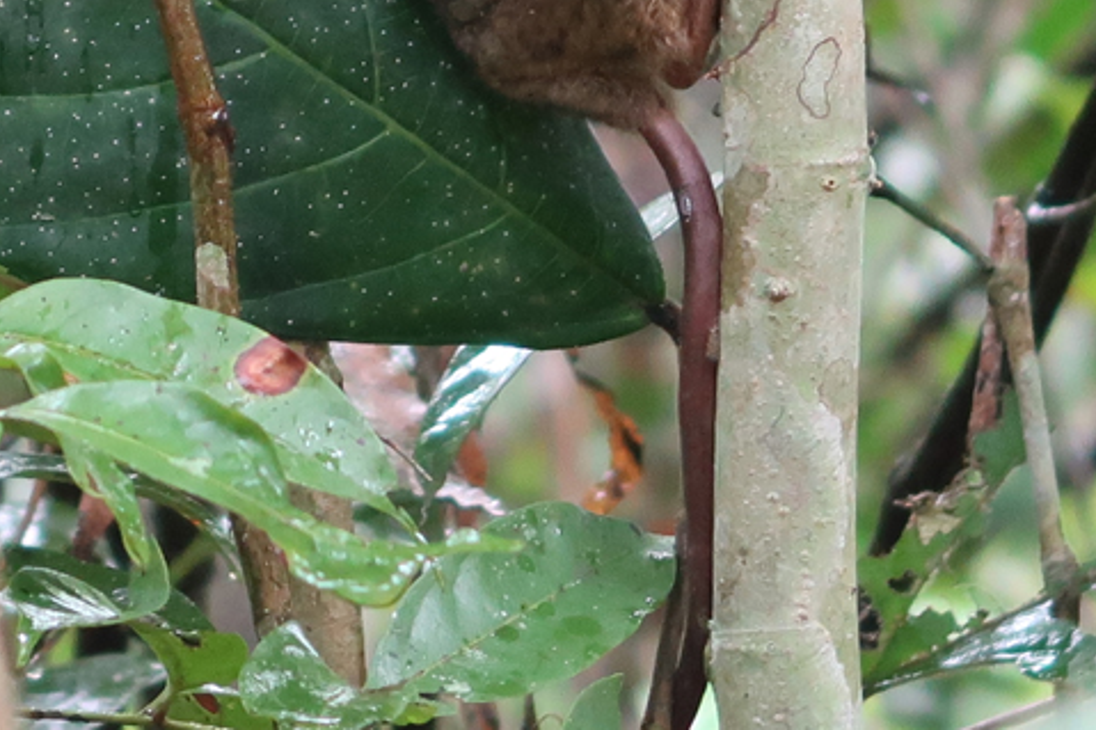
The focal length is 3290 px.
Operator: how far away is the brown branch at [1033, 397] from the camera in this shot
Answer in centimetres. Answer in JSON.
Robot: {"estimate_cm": 46.7}
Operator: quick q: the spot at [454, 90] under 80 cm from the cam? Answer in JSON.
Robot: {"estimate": true}
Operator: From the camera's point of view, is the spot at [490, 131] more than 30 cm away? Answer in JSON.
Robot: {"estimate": true}
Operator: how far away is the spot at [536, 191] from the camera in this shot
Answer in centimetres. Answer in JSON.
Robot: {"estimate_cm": 45.6}
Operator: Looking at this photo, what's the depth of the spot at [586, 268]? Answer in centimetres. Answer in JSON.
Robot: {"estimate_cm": 45.3}
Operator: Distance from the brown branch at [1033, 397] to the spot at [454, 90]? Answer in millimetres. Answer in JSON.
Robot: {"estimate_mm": 93}
